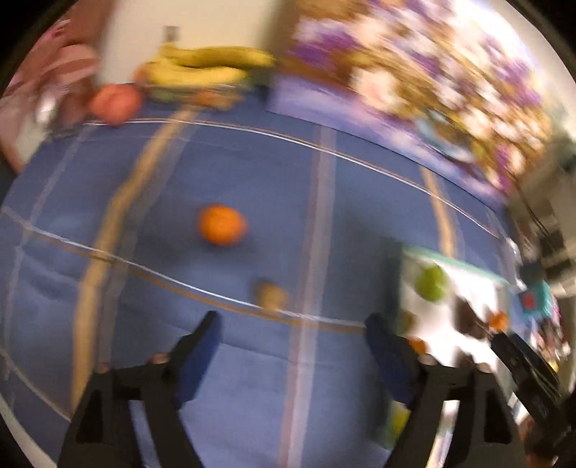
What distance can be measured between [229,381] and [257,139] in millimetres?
295

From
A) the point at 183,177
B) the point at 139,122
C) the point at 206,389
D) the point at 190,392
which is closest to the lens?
the point at 190,392

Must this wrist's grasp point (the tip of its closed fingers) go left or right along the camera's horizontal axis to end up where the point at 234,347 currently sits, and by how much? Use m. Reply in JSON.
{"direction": "left", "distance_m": 0.051}

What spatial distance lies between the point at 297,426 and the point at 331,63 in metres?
0.452

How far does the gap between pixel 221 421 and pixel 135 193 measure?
26.6 cm

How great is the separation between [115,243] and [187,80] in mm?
259

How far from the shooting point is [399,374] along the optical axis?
66 millimetres

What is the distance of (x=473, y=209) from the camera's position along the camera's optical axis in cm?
35.1

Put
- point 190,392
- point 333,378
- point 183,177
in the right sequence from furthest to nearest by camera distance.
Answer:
point 183,177 > point 333,378 > point 190,392

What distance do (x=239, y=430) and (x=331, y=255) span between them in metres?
0.205

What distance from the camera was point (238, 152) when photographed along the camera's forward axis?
0.262 m

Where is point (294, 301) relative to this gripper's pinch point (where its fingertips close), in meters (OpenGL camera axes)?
(0.004, -0.013, -0.081)

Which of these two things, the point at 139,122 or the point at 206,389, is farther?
the point at 139,122

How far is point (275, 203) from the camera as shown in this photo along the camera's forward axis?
0.803ft

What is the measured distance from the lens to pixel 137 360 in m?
0.156

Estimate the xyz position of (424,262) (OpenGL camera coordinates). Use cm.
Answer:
(17.6, -1.3, -25.4)

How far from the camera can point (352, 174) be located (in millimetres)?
287

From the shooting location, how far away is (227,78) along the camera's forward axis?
0.817 ft

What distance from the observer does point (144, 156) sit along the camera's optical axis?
0.767ft

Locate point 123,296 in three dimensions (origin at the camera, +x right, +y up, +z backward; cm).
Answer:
(-16.9, -4.4, -17.4)

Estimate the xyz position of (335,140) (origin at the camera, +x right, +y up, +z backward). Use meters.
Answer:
(0.070, 0.174, -0.310)

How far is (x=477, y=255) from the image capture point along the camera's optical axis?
11.64 inches

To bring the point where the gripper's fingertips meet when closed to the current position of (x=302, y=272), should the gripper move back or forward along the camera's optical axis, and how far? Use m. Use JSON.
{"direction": "forward", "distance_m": 0.094}

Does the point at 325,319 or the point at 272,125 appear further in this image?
the point at 272,125

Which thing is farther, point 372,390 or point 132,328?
point 372,390

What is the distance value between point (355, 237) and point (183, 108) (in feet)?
1.132

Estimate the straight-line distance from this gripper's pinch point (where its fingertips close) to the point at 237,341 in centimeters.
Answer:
8.8
